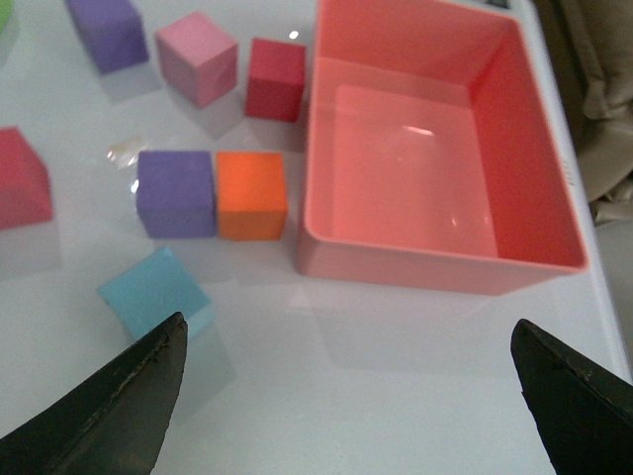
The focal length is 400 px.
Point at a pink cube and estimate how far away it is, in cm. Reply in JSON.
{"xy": [196, 58], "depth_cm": 38.2}
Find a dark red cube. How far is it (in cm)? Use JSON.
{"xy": [275, 80], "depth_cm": 39.1}
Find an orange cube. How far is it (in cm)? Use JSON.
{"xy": [252, 194], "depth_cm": 32.6}
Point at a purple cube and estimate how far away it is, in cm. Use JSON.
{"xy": [176, 193], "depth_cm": 30.7}
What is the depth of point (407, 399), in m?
0.345
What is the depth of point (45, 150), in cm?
37.3
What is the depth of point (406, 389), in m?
0.349
